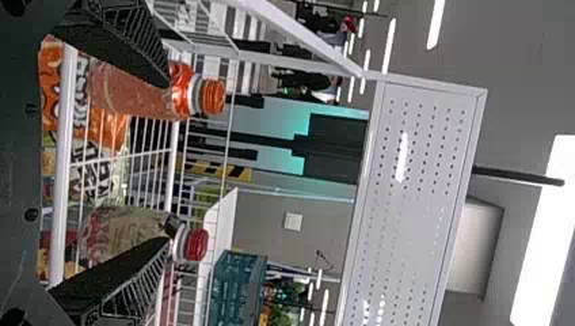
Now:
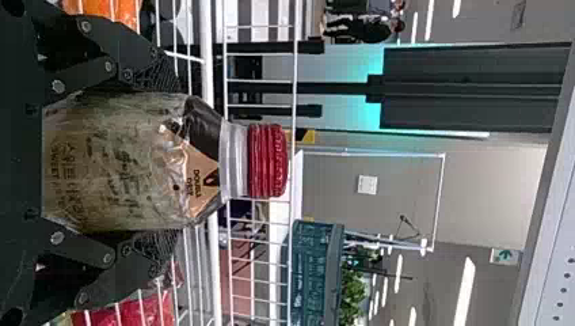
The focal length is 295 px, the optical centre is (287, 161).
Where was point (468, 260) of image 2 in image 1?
[382, 294]
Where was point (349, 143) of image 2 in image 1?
[279, 183]
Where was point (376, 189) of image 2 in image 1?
[300, 226]
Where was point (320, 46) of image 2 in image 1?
[260, 103]
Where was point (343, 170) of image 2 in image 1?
[273, 207]
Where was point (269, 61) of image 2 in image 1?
hidden
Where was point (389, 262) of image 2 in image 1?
[316, 297]
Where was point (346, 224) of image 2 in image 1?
[269, 256]
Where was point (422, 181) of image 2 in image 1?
[338, 221]
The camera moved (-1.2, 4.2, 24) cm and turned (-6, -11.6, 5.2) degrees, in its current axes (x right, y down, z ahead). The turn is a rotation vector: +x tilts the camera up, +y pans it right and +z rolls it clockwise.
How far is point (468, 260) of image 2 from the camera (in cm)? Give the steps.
In image 1: (382, 294)
Lens distortion: small
Without the rotation = (382, 294) rotated by (6, 11.6, -5.2) degrees = (459, 257)
Disparity in x = 459 - 468 = -9 px, too small to triangulate
Estimated depth ≈ 457.1 cm
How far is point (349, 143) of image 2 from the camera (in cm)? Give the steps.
In image 1: (279, 183)
Lens distortion: small
Without the rotation = (279, 183) rotated by (6, 11.6, -5.2) degrees = (340, 150)
Disparity in x = 340 - 349 = -9 px, too small to triangulate
Estimated depth ≈ 200.9 cm
